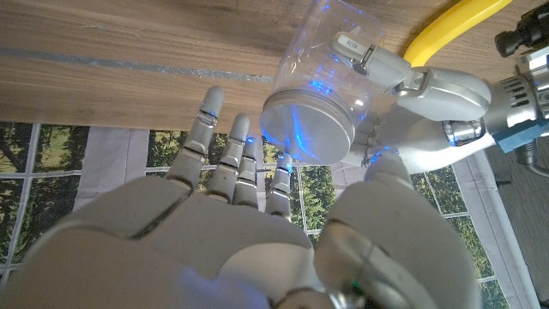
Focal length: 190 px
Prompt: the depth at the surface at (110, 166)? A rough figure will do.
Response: 516 millimeters.

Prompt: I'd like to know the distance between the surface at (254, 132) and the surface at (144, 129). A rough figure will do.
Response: 310 millimeters.

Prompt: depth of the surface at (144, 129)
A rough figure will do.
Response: 546 millimeters.

